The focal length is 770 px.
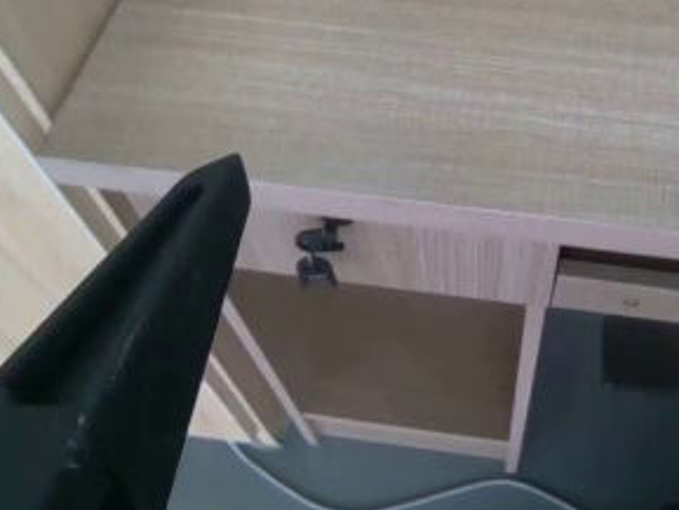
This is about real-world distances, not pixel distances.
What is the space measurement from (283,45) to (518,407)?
488 mm

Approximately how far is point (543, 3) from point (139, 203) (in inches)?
12.40

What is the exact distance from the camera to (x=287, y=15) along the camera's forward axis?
53.4 cm

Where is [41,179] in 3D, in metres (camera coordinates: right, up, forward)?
(-0.195, 0.051, 0.541)

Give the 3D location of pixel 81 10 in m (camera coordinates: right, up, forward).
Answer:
(-0.168, 0.162, 0.525)

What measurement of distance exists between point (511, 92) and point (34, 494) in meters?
0.444

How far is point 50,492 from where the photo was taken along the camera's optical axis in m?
0.078

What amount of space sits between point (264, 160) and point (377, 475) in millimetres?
718

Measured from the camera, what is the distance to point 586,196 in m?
0.437

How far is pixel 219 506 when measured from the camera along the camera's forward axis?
3.608 ft

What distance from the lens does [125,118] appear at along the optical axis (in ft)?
1.652

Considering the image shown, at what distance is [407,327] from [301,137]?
1.998 ft

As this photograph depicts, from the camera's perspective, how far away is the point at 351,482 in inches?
42.83

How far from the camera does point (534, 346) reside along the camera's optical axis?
0.668 m

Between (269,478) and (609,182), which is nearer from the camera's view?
(609,182)

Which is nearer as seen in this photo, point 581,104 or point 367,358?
point 581,104

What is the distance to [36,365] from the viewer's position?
0.304 feet

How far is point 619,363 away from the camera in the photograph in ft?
3.624

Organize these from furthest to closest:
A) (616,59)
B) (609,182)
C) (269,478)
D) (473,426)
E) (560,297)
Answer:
(269,478) > (473,426) > (560,297) > (616,59) > (609,182)

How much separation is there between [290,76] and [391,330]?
0.599 metres

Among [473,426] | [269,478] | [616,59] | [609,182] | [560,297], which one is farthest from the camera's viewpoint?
[269,478]

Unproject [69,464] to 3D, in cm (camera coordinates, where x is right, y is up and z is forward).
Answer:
(-2.6, -2.0, 8.1)

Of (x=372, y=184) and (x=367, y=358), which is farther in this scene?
(x=367, y=358)
